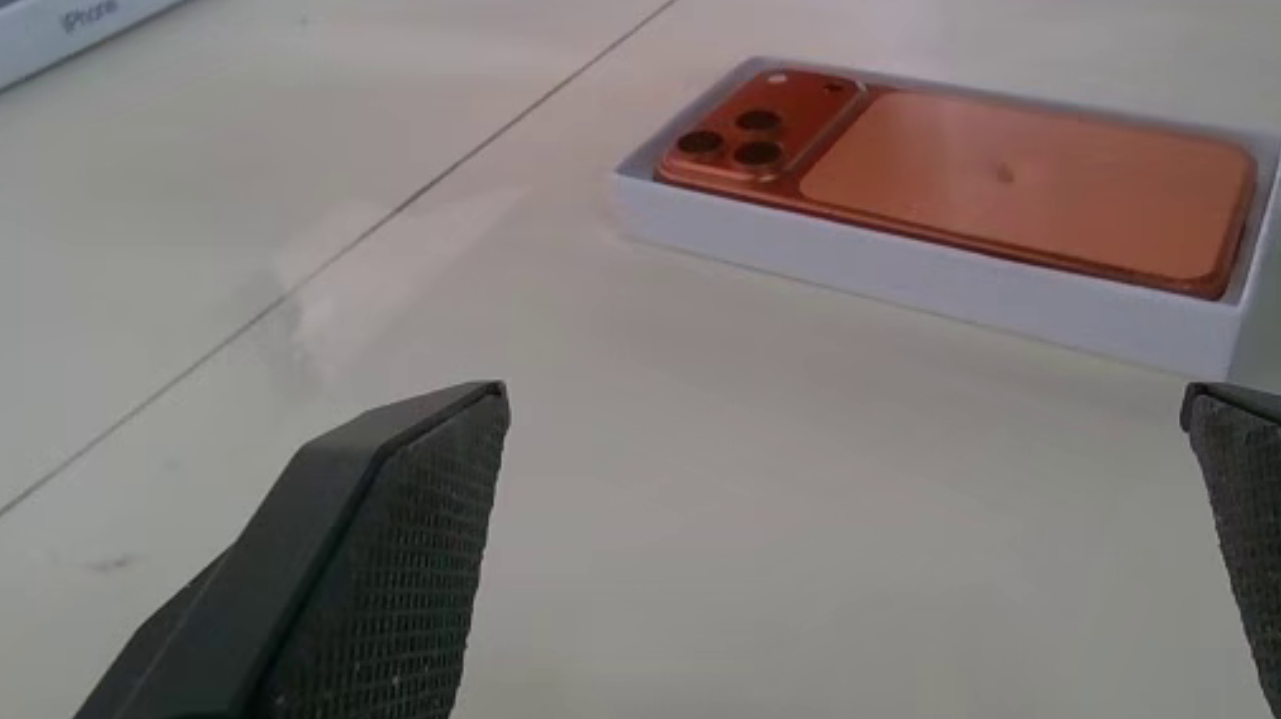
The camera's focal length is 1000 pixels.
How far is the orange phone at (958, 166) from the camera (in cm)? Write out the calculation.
True span ≈ 15.5 cm
Opposite edges: (704, 114), (1244, 225)
Apparent span = sqrt((1244 - 704)^2 + (225 - 114)^2) = 551 px
Depth = focal length * true span / apparent span = 1000 * 15.5 / 551 = 28.1 cm
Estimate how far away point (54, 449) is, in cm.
25.0
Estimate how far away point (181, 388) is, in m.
0.265
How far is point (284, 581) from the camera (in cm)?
6.3
